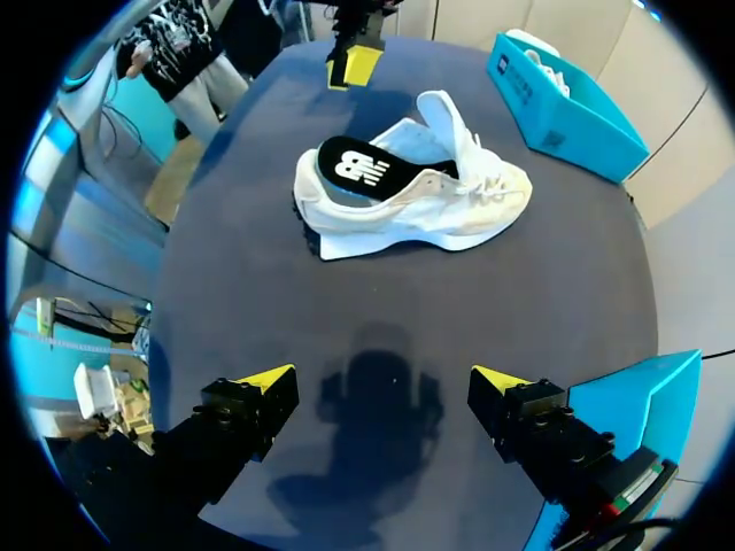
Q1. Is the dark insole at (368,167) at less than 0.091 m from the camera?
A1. no

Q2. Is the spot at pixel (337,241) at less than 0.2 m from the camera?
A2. no

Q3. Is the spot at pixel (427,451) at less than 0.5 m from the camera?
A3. yes

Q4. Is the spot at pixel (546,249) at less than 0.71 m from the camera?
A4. yes

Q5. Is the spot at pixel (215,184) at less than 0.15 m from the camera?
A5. no

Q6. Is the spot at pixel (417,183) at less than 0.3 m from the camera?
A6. yes

